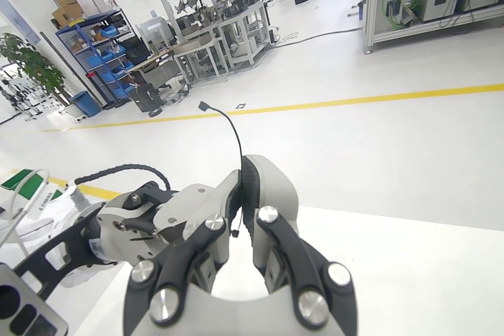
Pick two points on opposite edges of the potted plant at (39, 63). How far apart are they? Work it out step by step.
Real size ≈ 57.4 cm
Edge pixels: (29, 76), (45, 57)
Apparent size = √((45 − 29)² + (76 − 57)²) = 25 px
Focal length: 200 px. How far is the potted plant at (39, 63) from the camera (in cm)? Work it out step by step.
Distance from the camera = focal length × real size / apparent size = 200 × 57.4 / 25 = 459.2 cm
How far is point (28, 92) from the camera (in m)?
5.787
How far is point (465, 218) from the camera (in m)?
0.925
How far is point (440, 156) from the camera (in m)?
1.187
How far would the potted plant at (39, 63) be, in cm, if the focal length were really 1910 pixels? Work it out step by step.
Distance from the camera = focal length × real size / apparent size = 1910 × 57.4 / 25 = 4385.4 cm
